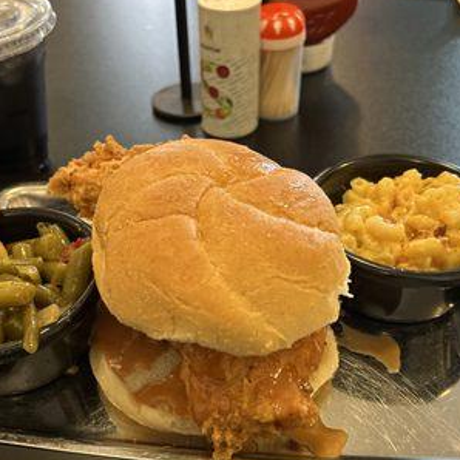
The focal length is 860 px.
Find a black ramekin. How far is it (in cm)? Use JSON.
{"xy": [6, 355], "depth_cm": 38.5}
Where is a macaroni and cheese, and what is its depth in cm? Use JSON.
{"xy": [416, 221], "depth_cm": 43.9}
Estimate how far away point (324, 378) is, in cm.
40.6
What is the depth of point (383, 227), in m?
0.43
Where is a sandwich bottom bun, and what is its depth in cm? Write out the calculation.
Pixel: (167, 419)
Endpoints: (105, 400), (328, 382)
Apparent size = √((328 - 105)² + (400 - 382)²) = 224 px
Physical size ≈ 10.4 cm
Depth = focal length × physical size / apparent size = 860 × 10.4 / 224 = 39.9 cm
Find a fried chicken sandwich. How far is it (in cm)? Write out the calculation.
Pixel: (216, 297)
Endpoints: (182, 139), (253, 448)
Apparent size = √((253 - 182)² + (448 - 139)²) = 317 px
Physical size ≈ 13.9 cm
Depth = focal length × physical size / apparent size = 860 × 13.9 / 317 = 37.7 cm
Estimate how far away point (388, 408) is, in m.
0.41
